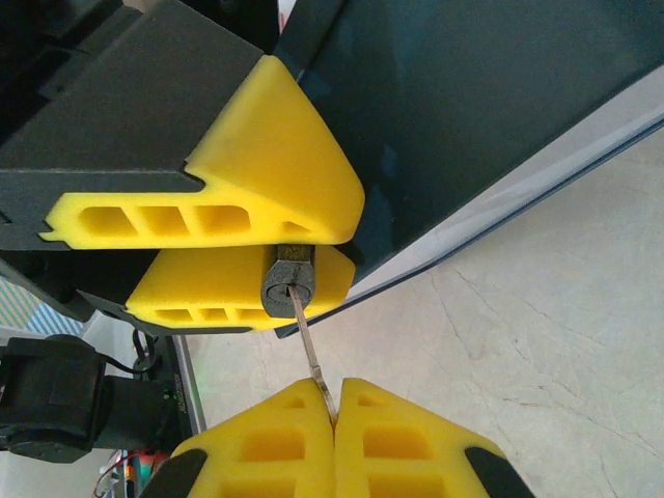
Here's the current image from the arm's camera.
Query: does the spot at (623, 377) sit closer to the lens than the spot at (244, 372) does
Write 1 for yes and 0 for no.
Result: 1
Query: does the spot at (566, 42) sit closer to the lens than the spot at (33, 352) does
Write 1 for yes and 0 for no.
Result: 1
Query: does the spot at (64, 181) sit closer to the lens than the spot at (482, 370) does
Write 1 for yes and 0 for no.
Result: 1
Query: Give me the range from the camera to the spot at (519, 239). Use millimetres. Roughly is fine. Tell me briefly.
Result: Around 231 mm.
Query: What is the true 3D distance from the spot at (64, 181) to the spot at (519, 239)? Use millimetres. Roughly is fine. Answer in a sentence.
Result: The distance is about 225 mm.
